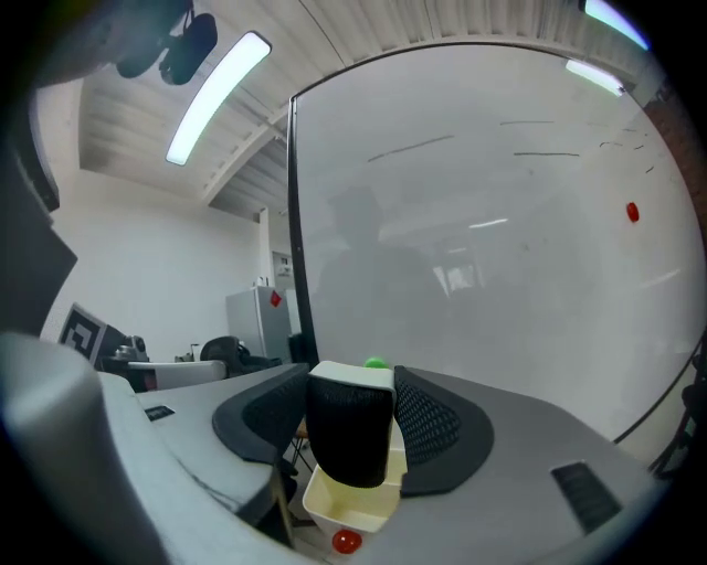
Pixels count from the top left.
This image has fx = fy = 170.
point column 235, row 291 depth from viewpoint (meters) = 2.18
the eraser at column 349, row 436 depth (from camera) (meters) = 0.08
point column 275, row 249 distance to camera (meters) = 2.74
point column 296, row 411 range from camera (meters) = 0.08
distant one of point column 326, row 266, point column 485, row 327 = point column 326, row 266
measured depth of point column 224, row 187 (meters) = 2.00
